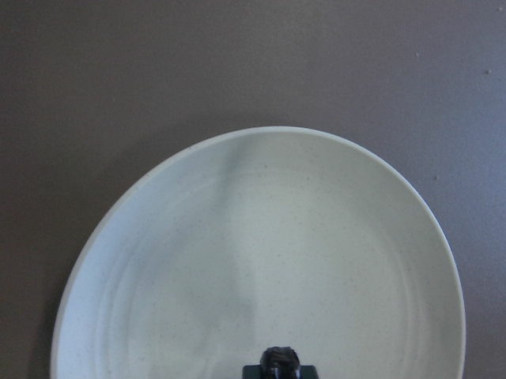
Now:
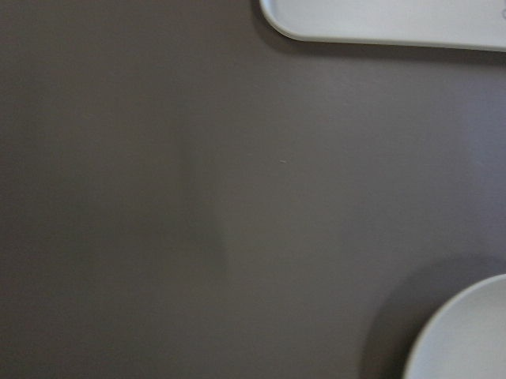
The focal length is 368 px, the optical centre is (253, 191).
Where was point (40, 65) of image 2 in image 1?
out of view
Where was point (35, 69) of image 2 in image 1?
out of view
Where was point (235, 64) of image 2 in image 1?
out of view
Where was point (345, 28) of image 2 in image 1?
out of view
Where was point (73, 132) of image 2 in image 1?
out of view
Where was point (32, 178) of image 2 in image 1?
out of view
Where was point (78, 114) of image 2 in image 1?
out of view
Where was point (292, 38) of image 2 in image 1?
out of view
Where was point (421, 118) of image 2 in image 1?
out of view
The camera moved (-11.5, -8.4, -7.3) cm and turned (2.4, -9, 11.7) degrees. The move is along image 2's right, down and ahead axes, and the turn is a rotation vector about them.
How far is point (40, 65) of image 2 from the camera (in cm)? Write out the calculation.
Same point in image 1: out of view, so can't triangulate
Depth ≈ 26.9 cm
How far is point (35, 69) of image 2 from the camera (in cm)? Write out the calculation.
Same point in image 1: out of view, so can't triangulate
Depth ≈ 26.8 cm
